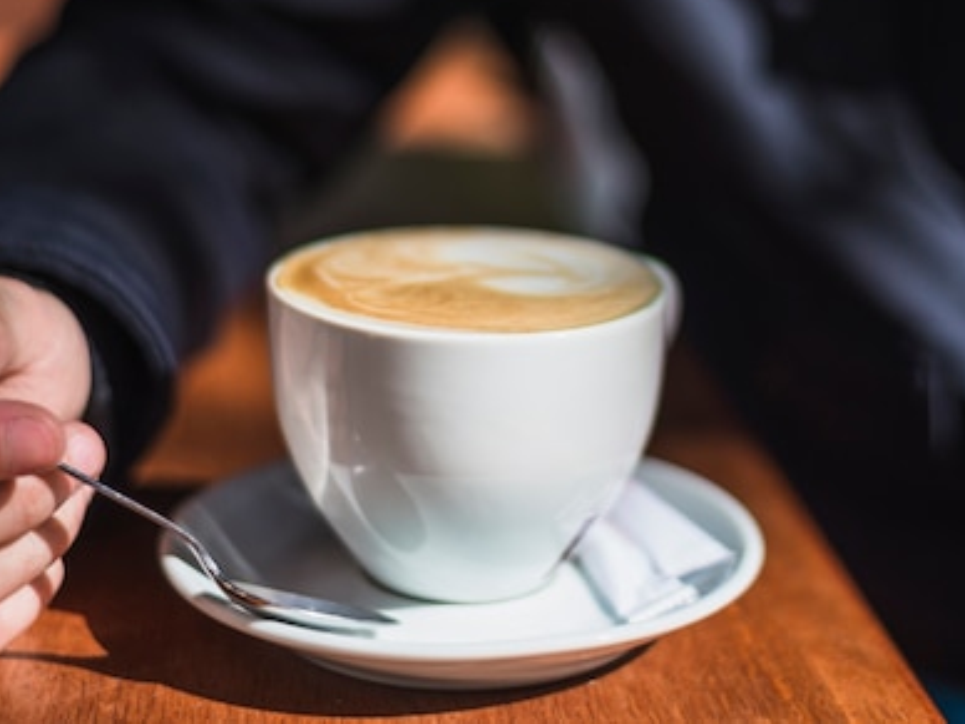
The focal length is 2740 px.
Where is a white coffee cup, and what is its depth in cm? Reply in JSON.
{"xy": [466, 396], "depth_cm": 68.0}
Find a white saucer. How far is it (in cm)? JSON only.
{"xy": [434, 630], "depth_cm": 69.9}
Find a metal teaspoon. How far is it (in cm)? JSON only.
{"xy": [207, 563], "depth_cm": 70.3}
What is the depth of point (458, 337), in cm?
67.6
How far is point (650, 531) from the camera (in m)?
0.754
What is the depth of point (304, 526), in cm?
76.0
